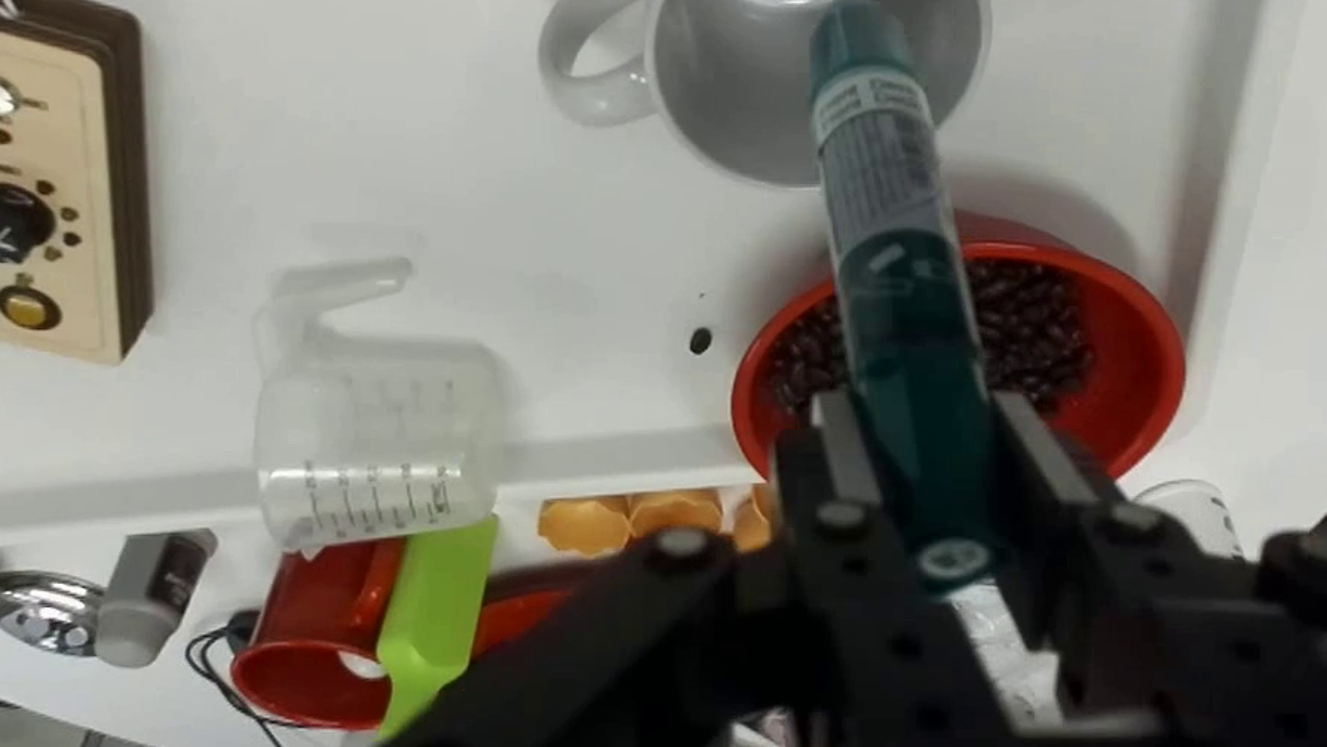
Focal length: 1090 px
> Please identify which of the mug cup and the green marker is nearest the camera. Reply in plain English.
Between the mug cup and the green marker, the one that comes first in depth is the green marker.
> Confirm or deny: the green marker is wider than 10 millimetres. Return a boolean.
True
